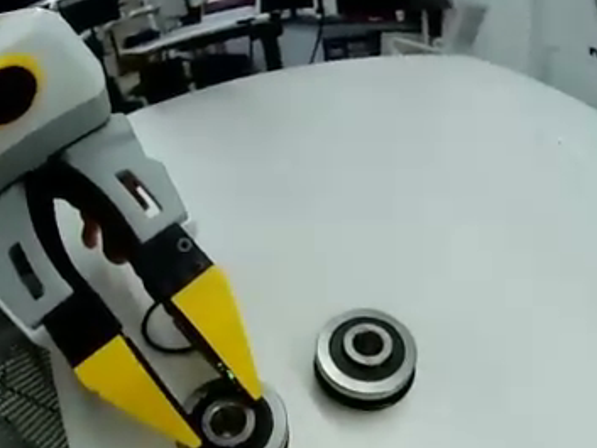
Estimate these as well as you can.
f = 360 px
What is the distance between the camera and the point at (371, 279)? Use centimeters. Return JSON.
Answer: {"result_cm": 18.9}
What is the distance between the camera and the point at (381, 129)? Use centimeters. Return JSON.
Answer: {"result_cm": 36.7}
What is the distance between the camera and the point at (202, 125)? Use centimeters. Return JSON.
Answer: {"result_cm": 40.8}
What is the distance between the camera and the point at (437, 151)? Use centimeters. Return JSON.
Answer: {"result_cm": 32.5}
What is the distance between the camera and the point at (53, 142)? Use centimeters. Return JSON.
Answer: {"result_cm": 10.3}
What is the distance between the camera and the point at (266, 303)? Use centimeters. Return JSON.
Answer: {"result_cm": 17.8}
